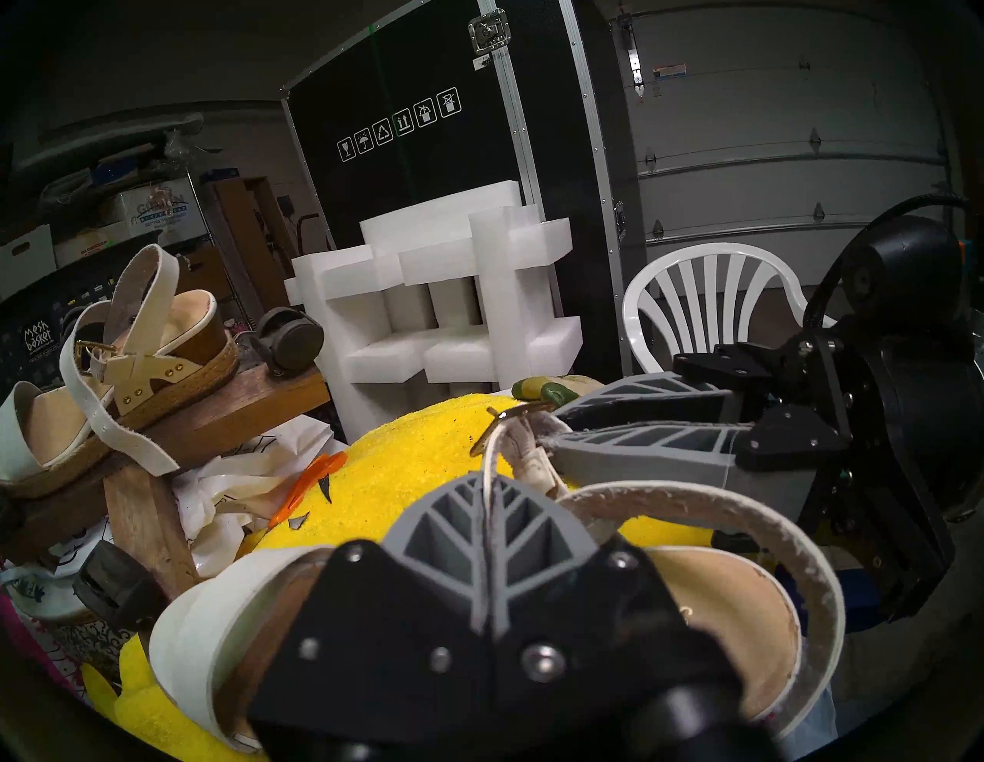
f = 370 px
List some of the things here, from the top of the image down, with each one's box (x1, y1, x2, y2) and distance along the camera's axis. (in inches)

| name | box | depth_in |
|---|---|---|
| white cardboard box | [101, 178, 207, 246] | 62.1 |
| wooden beam | [209, 178, 289, 311] | 88.2 |
| white plastic chair | [622, 242, 807, 373] | 43.1 |
| yellow plush toy | [83, 394, 711, 762] | 12.0 |
| white plastic bag | [172, 415, 345, 541] | 11.4 |
| wooden beam | [103, 464, 200, 600] | 8.0 |

